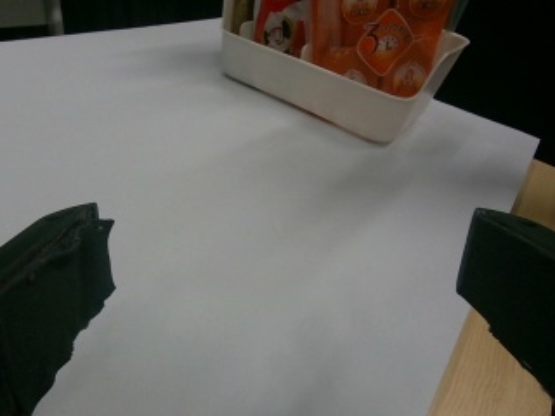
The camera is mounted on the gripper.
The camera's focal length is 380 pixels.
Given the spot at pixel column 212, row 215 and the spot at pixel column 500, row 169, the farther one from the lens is the spot at pixel column 500, row 169.
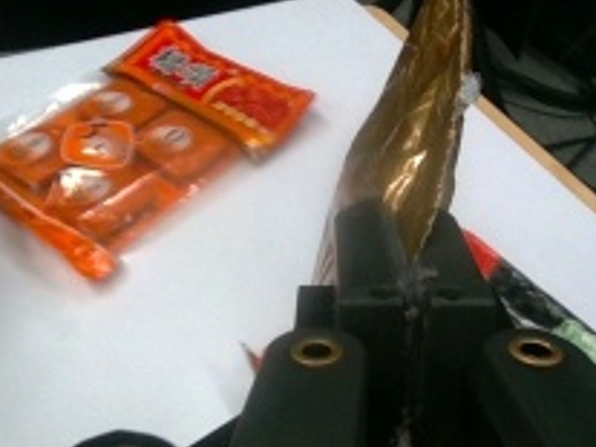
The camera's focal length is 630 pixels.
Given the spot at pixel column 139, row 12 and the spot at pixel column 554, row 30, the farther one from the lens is the spot at pixel column 554, row 30.
